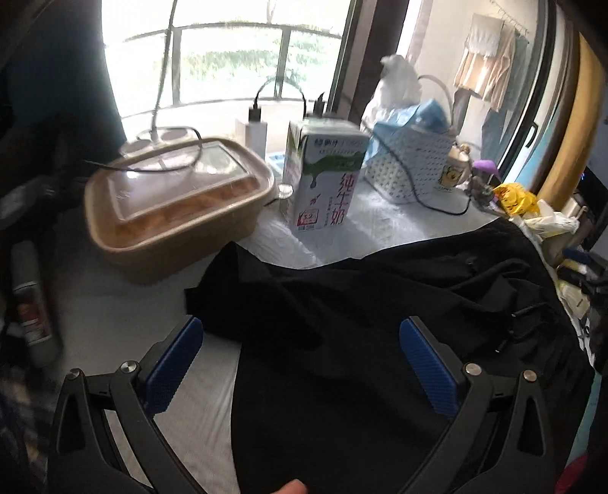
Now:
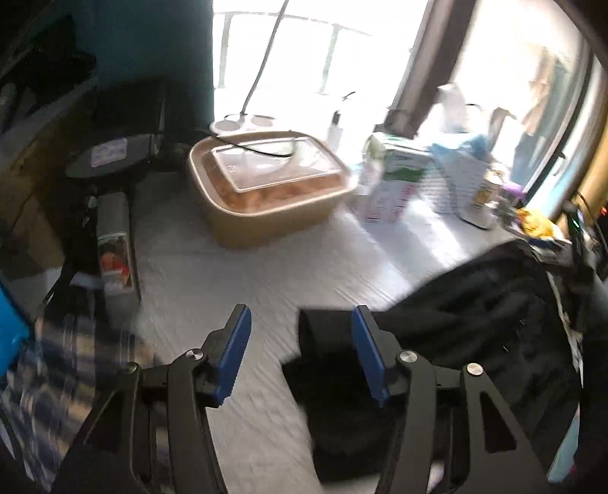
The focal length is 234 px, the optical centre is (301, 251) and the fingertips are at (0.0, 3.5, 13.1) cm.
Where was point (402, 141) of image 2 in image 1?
[333, 125]
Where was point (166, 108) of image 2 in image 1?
[66, 142]
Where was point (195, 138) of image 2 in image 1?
[89, 169]
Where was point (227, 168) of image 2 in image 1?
[118, 194]
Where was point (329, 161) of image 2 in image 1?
[242, 164]
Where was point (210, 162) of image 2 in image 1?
[106, 191]
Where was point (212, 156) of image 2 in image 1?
[107, 184]
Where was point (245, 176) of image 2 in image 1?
[137, 200]
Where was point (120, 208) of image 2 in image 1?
[28, 256]
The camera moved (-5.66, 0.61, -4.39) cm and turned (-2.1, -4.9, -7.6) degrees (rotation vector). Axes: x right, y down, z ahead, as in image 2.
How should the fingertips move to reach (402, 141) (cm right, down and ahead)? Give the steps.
Match in image 1: (333, 125)
Lens distortion: too large to triangulate
Estimated depth ≈ 23.9 cm
Right of the camera ≈ 12.1 cm
Down from the camera ≈ -13.2 cm
From the fingertips = (right, down, depth) - fingertips = (12.1, -13.2, 23.9) - (0.0, 3.5, 13.1) = (12.1, -16.7, 10.8) cm
Would the fingertips close on that exact spot? no
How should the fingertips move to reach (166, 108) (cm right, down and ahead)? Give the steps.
Match in image 1: (66, 142)
Lens distortion: too large to triangulate
Estimated depth ≈ 16.4 cm
Right of the camera ≈ -12.9 cm
Down from the camera ≈ -13.6 cm
From the fingertips = (right, down, depth) - fingertips = (-12.9, -13.6, 16.4) - (0.0, 3.5, 13.1) = (-12.9, -17.1, 3.3) cm
Would the fingertips close on that exact spot? no
